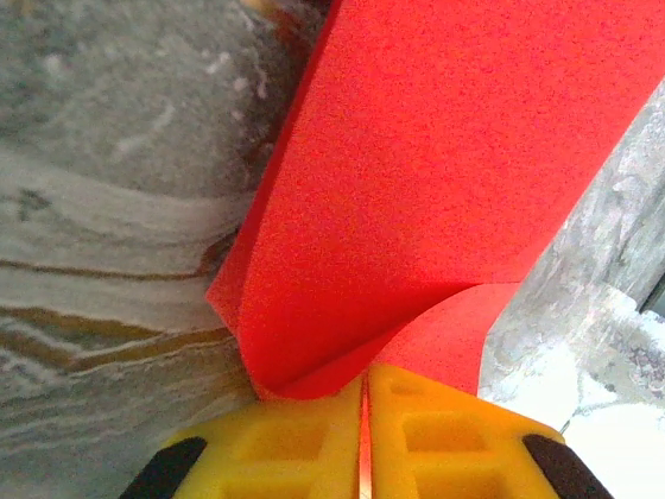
The horizontal offset in the image from the tool tip to the red sheet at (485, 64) is 1.8 centimeters to the right.
The red sheet sits 7.0 centimeters from the camera.
